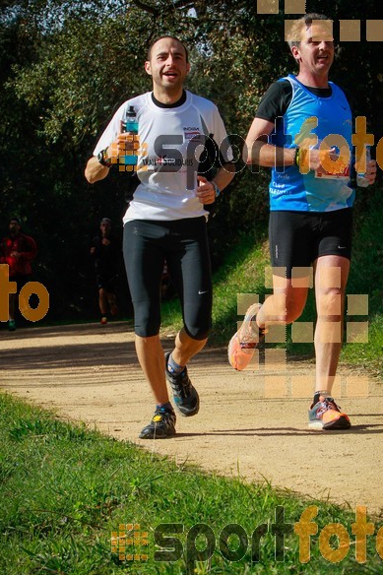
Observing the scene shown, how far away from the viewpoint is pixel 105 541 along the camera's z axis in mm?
3982

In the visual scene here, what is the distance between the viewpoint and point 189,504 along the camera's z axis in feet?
14.1

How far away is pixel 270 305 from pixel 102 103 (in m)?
11.5

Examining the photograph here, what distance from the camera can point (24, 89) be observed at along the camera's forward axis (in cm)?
1964

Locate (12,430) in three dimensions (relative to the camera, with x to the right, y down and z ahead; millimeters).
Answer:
(-1093, 874, 6440)

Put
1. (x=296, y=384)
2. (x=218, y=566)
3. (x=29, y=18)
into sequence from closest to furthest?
(x=218, y=566)
(x=296, y=384)
(x=29, y=18)

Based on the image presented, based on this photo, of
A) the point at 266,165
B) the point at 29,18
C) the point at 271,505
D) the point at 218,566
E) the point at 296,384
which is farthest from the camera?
the point at 29,18

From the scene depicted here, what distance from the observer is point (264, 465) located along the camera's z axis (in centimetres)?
538

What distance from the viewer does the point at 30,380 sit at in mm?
10690

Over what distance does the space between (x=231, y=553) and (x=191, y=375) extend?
6773 mm

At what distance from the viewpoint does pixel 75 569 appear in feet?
12.4

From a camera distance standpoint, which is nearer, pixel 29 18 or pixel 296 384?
pixel 296 384

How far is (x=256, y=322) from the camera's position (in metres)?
6.97

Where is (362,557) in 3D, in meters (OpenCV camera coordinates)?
(0.54, 0.85, 3.32)

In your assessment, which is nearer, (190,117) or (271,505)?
(271,505)

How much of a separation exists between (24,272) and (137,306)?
41.7 ft

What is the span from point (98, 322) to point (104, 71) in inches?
300

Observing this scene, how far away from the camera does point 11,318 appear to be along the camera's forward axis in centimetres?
2044

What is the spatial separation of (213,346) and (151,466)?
835 centimetres

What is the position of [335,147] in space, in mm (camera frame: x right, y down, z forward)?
(851, -831, 6259)

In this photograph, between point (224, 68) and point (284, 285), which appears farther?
point (224, 68)

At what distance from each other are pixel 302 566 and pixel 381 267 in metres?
9.80

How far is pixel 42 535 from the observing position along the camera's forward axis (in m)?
4.21
